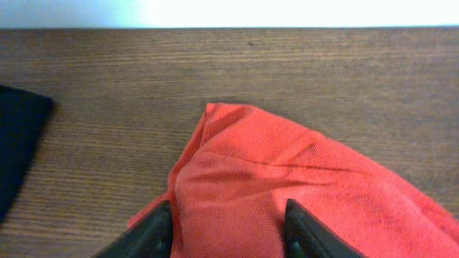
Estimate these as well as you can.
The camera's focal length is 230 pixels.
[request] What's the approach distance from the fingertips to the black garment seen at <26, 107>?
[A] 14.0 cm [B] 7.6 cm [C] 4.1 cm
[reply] B
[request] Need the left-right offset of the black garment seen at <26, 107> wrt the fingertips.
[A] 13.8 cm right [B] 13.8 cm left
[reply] B
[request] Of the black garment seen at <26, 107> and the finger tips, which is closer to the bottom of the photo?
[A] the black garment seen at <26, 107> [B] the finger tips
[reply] B
